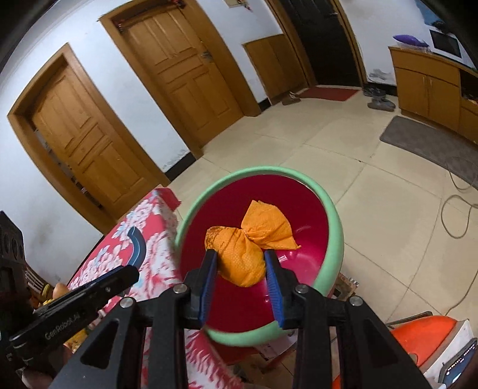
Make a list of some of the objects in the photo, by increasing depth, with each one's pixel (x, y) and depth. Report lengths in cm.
red green plastic basin: [224, 338], 14.6 cm
red floral tablecloth: [154, 216], 33.2 cm
gray shoe: [373, 92], 121.1 cm
red doormat: [332, 94], 163.4 cm
wooden cabinet: [276, 62], 171.9 cm

